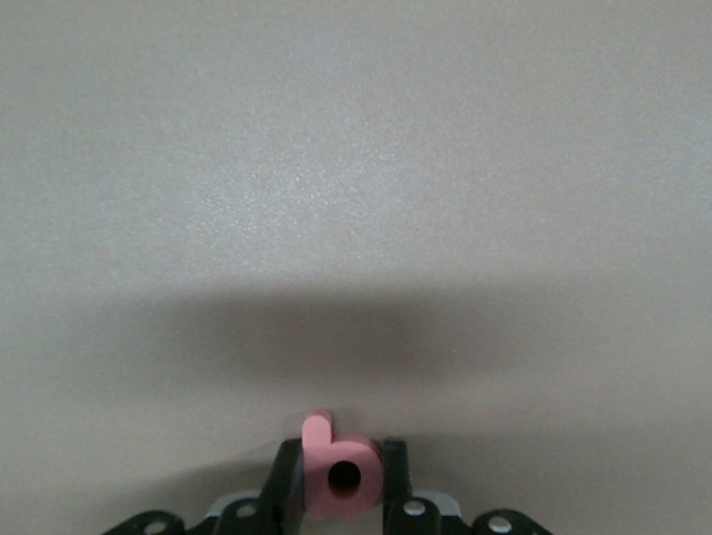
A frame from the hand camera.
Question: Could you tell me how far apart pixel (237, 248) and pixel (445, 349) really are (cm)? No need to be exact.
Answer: The distance is about 7 centimeters.

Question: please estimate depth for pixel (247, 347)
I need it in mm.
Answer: The depth is 155 millimeters.

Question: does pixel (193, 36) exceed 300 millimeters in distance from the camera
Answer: No.

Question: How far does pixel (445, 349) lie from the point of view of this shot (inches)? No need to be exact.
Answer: Roughly 6 inches from the viewpoint.

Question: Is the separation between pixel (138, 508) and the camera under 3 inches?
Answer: No.

